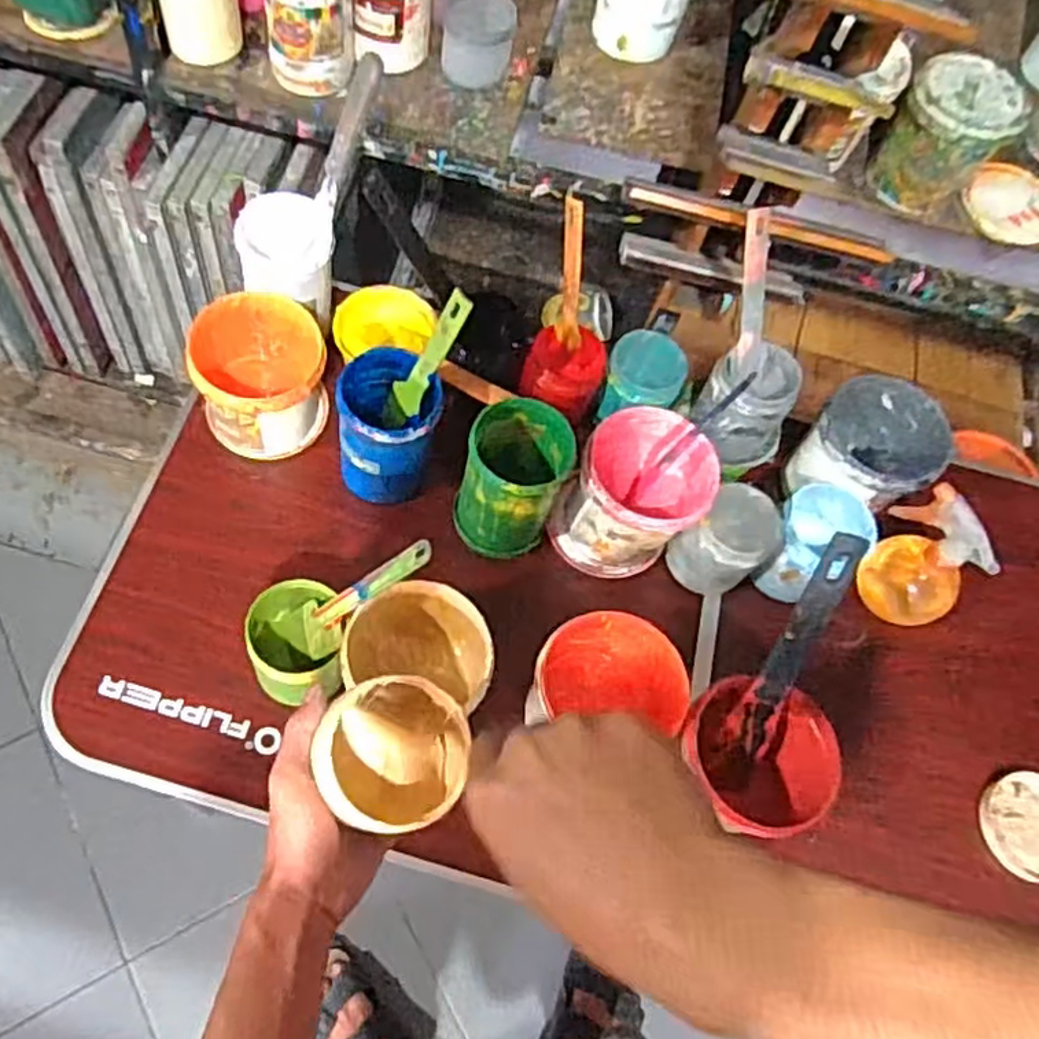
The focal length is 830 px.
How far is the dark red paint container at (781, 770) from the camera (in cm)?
72.5
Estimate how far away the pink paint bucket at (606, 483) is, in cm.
85.7
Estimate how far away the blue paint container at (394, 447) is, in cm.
86.2
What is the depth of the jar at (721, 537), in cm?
85.6
